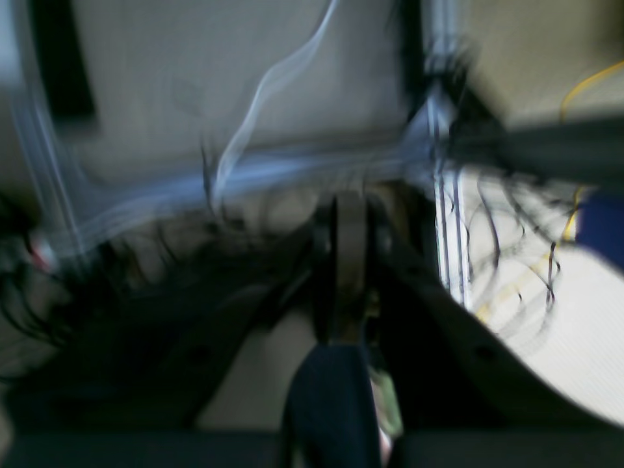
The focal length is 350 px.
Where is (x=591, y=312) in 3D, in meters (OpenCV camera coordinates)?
(0.483, 0.137, 0.560)

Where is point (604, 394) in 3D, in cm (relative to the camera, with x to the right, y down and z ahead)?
(54.1, 29.7, 59.3)

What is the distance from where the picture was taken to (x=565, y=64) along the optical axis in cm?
36.1

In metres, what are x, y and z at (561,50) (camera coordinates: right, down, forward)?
(0.271, -0.200, 0.358)

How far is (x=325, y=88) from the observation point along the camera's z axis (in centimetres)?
32.4

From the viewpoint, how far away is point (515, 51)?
0.363 meters

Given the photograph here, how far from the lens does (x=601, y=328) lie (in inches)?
22.18

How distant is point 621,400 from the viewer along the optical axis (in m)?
0.590

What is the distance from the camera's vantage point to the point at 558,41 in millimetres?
356

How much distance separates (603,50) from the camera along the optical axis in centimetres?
35.5

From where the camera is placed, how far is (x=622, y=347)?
56.6 centimetres

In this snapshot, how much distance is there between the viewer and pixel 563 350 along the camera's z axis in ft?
1.918
